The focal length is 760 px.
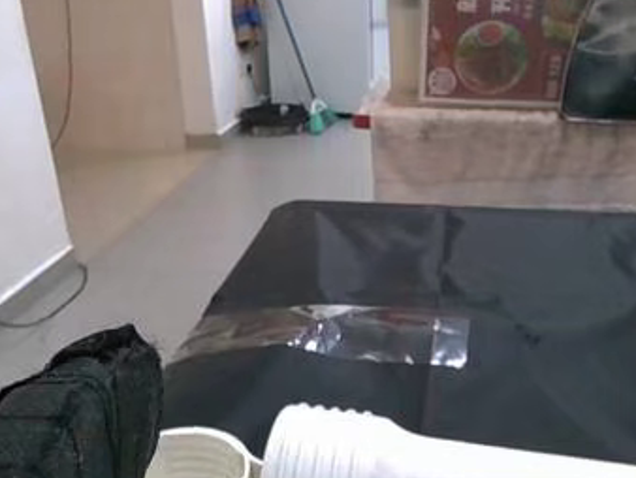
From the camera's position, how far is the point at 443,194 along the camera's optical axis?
995 mm

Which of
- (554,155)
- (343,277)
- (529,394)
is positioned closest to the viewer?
(529,394)

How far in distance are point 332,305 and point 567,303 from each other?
139mm

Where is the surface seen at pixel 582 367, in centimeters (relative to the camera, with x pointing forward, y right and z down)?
(37.8, 13.3, 6.5)

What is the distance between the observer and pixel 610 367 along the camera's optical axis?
1.233ft

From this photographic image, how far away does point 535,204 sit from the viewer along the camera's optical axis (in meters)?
0.971

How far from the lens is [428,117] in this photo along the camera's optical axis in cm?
96.7

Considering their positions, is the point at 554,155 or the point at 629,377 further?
the point at 554,155

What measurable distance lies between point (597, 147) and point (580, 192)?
6.0 cm

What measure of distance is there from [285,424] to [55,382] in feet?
0.527

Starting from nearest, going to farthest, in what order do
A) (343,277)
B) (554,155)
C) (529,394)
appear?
(529,394) < (343,277) < (554,155)

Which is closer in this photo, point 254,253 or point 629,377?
point 629,377

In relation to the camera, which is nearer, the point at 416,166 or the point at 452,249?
the point at 452,249

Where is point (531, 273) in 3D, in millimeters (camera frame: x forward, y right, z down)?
(491, 138, 23)

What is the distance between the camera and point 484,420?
1.124 ft

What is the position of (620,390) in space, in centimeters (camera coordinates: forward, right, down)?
(35.7, 14.4, 7.2)

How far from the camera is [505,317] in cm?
43.6

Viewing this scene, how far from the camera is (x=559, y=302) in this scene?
0.450 metres

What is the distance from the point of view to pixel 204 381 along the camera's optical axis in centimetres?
39.2

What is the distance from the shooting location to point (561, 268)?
1.622 feet

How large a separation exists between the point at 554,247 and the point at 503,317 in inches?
4.62

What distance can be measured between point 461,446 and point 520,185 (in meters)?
0.773

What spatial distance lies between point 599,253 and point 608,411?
0.194m
